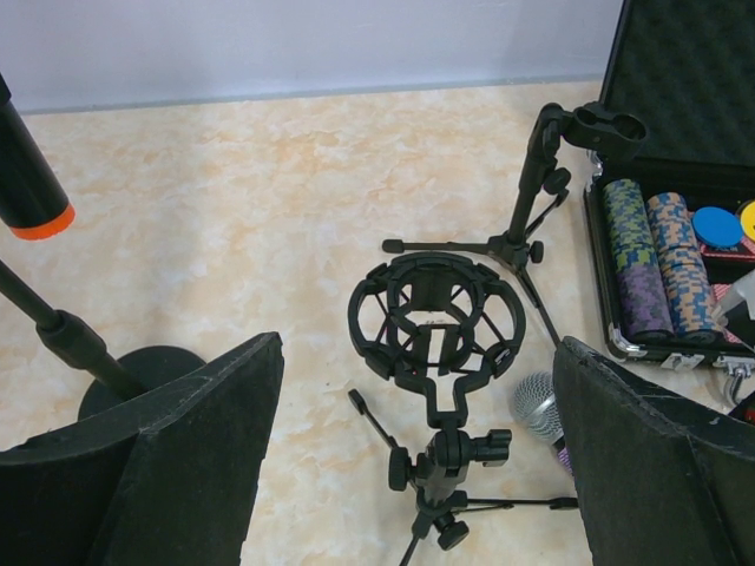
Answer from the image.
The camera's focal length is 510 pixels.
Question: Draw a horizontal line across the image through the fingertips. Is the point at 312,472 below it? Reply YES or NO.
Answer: YES.

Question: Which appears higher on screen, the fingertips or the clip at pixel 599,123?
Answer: The clip at pixel 599,123.

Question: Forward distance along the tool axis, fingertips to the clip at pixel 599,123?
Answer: About 22.4 centimeters.

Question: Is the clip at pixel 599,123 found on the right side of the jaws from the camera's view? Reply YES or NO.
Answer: YES.

